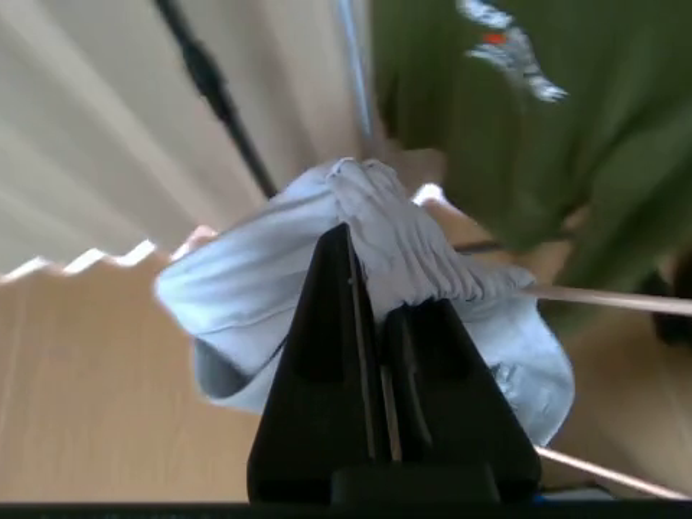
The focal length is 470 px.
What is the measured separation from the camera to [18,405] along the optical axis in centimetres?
123.5

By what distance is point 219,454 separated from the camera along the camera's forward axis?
110.8 cm

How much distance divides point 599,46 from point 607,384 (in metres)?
0.835

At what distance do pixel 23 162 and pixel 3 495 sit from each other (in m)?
0.890

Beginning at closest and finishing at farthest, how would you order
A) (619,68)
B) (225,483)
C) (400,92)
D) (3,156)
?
(619,68) < (400,92) < (3,156) < (225,483)

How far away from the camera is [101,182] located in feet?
3.216

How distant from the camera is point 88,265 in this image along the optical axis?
1343mm

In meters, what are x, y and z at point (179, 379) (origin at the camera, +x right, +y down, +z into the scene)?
(-0.432, 0.311, 1.191)

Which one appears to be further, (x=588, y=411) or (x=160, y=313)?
(x=160, y=313)

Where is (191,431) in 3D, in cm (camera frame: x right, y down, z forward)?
(-38.5, 42.5, 113.8)

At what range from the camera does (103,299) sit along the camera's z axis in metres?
1.305

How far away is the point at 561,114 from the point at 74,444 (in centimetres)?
131.0

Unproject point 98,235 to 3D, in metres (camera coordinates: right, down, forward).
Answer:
(-0.653, -0.062, 1.205)

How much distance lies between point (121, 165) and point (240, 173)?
241 millimetres

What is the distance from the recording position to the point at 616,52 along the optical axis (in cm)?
34.6

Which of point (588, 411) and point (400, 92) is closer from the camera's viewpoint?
point (400, 92)

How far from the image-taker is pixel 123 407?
1188mm

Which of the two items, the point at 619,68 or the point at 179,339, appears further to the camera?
the point at 179,339

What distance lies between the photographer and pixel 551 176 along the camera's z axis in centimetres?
51.2

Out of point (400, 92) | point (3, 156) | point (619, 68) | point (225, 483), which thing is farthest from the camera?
point (225, 483)

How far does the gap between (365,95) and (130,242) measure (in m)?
0.838

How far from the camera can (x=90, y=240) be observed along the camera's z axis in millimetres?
1226

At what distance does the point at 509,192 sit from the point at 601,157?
0.189m
